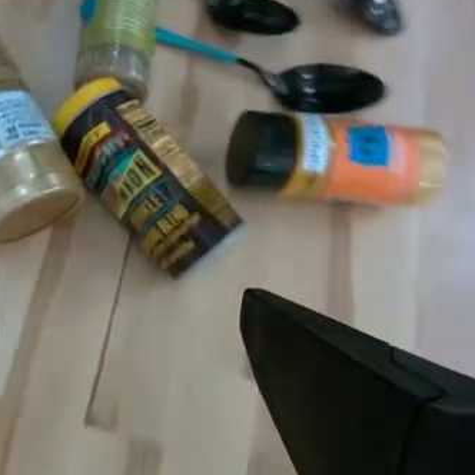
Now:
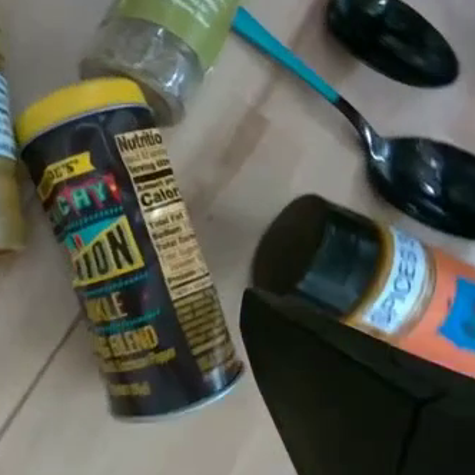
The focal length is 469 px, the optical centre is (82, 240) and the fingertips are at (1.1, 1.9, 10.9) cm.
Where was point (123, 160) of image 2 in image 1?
[126, 120]
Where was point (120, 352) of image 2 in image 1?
[167, 228]
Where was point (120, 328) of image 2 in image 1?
[162, 213]
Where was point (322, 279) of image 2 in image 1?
[270, 155]
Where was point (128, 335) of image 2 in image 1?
[168, 215]
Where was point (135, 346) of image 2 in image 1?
[175, 220]
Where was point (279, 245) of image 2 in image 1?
[238, 146]
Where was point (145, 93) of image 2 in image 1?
[120, 83]
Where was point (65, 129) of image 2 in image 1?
[85, 113]
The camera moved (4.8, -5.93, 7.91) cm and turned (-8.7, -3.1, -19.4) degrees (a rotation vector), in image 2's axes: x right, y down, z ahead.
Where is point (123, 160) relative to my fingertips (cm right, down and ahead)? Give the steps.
In image 1: (126, 120)
Lens distortion: small
Corrected for the turn = (126, 120) rotated by (8.7, 3.1, 19.4) degrees = (206, 68)
Shift in y = 68 - 160 = -92 px
Pixels from centre = 68 - 240 = -172 px
Depth = (focal length * move down - pixels from centre * move ahead) / shift = (469 * (-5.93) - (-172) * 7.91) / (-92) = (-2781.17 - (-1360.52)) / (-92) = -1420.65 / (-92) = 15.4 cm
Right of the camera = (x - centre x) * depth / focal length = (123 - 82) * 15.4 / 469 = 1.3 cm
Down from the camera = (y - centre y) * depth / focal length = (160 - 240) * 15.4 / 469 = -2.6 cm
Offset = (right, down, depth) - fingertips = (1.3, -2.6, 15.4) - (1.1, 1.9, 10.9) = (0.2, -4.5, 4.5) cm
Between the fingers? no
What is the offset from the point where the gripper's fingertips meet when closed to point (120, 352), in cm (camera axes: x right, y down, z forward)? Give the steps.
In image 1: (167, 228)
Lens distortion: small
Corrected for the turn = (167, 228) rotated by (8.7, 3.1, 19.4) degrees = (205, 191)
Shift in y = 191 - 352 = -161 px
Pixels from centre = 191 - 240 = -49 px
Depth = (focal length * move down - pixels from centre * move ahead) / shift = (469 * (-5.93) - (-49) * 7.91) / (-161) = (-2781.17 - (-387.59)) / (-161) = -2393.58 / (-161) = 14.9 cm
Right of the camera = (x - centre x) * depth / focal length = (120 - 82) * 14.9 / 469 = 1.2 cm
Down from the camera = (y - centre y) * depth / focal length = (352 - 240) * 14.9 / 469 = 3.6 cm
Offset = (right, down, depth) - fingertips = (1.2, 3.6, 14.9) - (1.1, 1.9, 10.9) = (0.1, 1.7, 4.0) cm
Between the fingers? no
